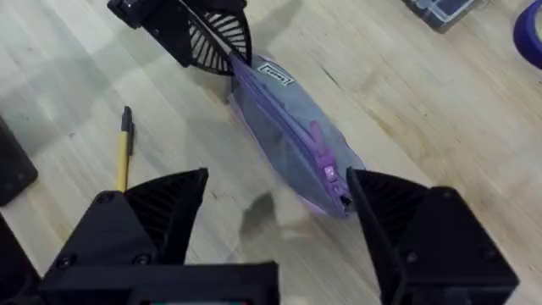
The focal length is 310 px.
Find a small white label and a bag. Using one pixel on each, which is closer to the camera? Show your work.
Small white label: at (266, 69), depth ≈ 33.7 cm
Bag: at (309, 153), depth ≈ 28.7 cm
Compare the depths: 28.7 < 33.7
Closer to the camera: bag
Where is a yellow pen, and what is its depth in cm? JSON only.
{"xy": [127, 125], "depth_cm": 40.9}
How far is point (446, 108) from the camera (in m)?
0.376
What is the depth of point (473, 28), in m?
0.389
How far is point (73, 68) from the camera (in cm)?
44.0
